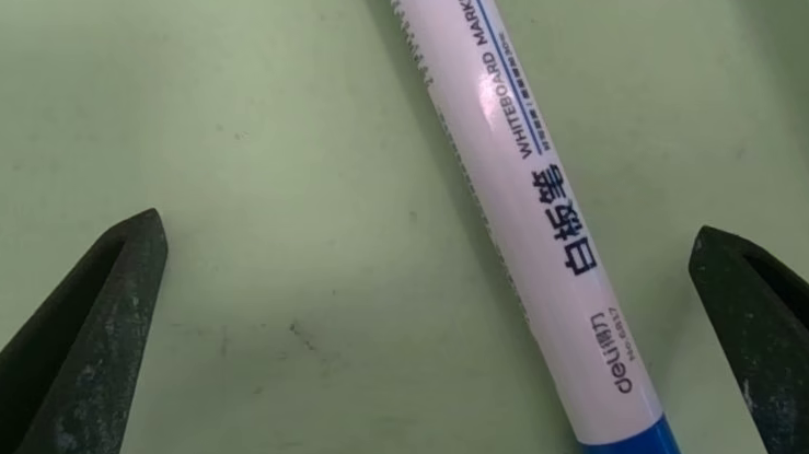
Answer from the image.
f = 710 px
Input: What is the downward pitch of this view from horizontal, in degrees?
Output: 83
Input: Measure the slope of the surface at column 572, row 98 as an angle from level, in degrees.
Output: 0
